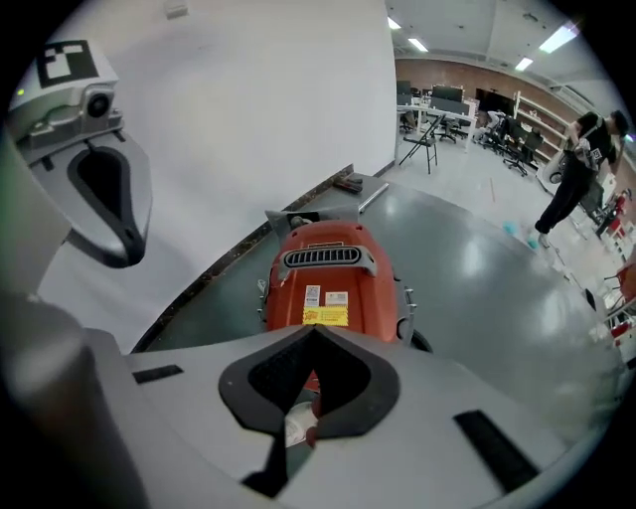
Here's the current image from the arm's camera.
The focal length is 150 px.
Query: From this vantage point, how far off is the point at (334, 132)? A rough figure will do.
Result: 96 centimeters
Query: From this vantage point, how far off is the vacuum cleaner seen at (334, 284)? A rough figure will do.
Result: 21 centimeters
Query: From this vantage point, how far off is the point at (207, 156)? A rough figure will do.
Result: 53 centimeters
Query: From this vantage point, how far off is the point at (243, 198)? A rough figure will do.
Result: 77 centimeters
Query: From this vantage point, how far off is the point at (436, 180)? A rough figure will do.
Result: 157 centimeters
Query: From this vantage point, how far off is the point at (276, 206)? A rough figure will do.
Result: 96 centimeters
